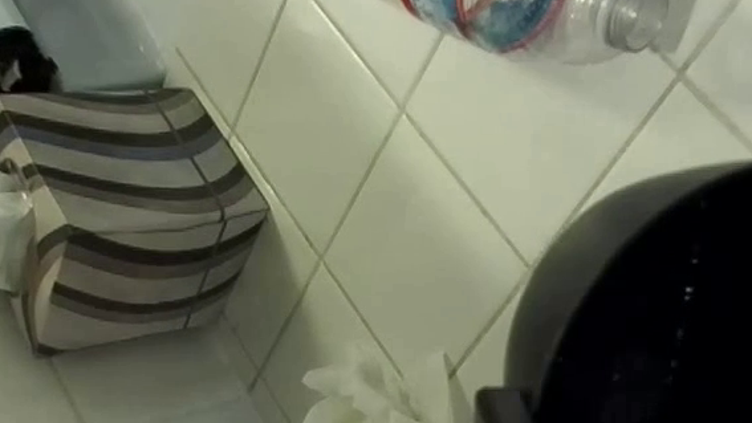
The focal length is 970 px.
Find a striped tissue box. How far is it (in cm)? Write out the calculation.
Position in the image: (146, 199)
Edge pixels: (109, 93), (154, 334)
Size in the image = √((154 - 109)² + (334 - 93)²) = 245 px
True size ≈ 15.1 cm
Depth = focal length · true size / size in the image = 970 · 15.1 / 245 = 59.8 cm
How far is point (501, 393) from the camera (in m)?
0.16
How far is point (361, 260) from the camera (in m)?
0.54
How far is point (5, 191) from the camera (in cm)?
55.8
